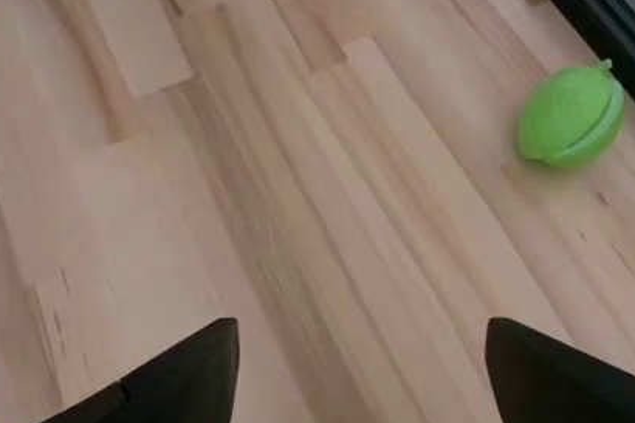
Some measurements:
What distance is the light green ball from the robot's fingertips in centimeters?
Straight-line range from the fingertips to the light green ball: 23.4 cm.
